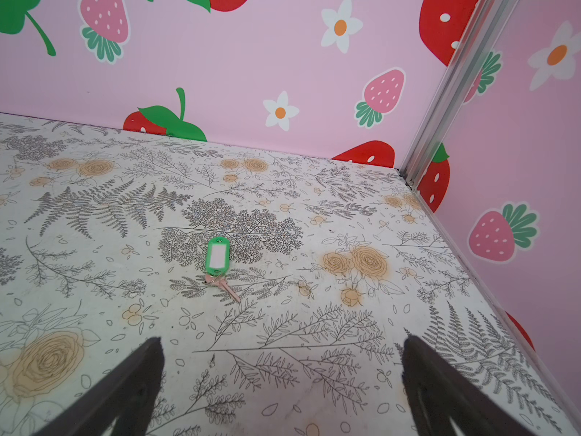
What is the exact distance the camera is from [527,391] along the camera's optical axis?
205 mm

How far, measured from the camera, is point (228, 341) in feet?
0.62

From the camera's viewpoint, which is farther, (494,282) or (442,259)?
(494,282)

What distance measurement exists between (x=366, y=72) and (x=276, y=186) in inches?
9.44

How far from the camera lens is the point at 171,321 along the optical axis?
0.632 feet

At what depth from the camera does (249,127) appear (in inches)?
17.68

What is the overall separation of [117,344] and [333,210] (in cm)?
26.4

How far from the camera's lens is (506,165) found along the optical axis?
325 mm

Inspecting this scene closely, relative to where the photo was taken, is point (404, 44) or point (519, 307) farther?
point (404, 44)

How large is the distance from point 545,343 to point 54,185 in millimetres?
568

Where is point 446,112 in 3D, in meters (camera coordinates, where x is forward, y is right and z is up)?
(0.423, 0.266, 0.169)

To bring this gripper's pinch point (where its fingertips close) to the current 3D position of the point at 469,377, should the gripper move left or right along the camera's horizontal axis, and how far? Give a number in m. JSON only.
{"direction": "right", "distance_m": 0.148}

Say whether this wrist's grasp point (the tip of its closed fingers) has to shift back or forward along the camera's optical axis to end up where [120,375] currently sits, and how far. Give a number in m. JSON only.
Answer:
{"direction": "back", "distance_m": 0.023}

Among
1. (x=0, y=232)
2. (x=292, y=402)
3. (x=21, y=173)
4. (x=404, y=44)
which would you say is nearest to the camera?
(x=292, y=402)

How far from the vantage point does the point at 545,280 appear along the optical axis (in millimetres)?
271

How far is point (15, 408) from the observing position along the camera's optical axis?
14.1cm

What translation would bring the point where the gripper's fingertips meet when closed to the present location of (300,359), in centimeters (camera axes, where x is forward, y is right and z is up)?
(9.5, 1.1, -5.3)

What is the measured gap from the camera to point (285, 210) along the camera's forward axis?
320 millimetres

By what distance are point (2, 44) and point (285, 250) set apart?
0.53 metres

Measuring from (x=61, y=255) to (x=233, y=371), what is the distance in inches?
7.38

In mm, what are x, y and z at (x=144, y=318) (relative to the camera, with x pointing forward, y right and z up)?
(191, -116, -74)

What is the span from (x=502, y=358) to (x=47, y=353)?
1.170ft

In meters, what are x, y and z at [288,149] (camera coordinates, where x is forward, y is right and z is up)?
(0.475, -0.005, 0.125)

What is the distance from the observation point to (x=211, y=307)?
0.680 feet

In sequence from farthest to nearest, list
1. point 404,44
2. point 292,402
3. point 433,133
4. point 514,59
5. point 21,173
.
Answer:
1. point 433,133
2. point 404,44
3. point 514,59
4. point 21,173
5. point 292,402

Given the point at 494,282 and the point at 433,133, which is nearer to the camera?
the point at 494,282

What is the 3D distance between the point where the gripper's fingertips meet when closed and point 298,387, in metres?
0.10
